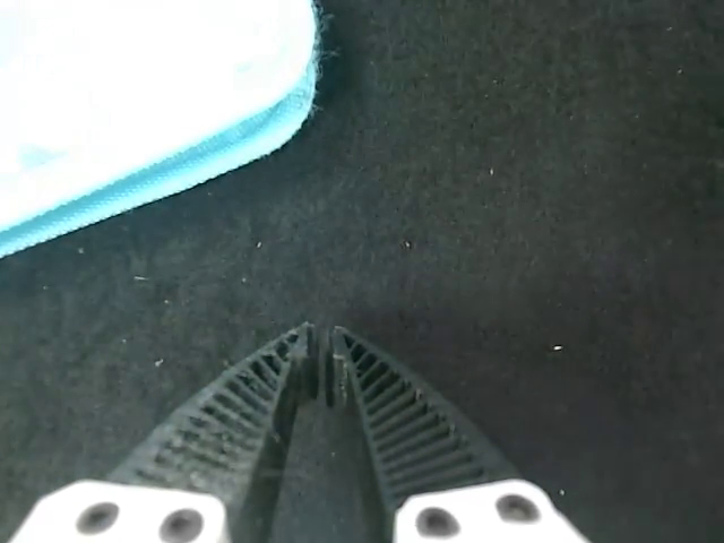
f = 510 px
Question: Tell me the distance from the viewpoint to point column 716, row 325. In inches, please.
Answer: 5.5

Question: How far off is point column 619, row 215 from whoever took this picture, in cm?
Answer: 14.4

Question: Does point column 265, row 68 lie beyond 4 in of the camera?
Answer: Yes

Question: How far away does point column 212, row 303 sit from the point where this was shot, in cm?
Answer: 15.0

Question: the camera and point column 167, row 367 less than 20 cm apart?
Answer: Yes

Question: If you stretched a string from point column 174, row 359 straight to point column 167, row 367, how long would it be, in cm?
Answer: 0.3

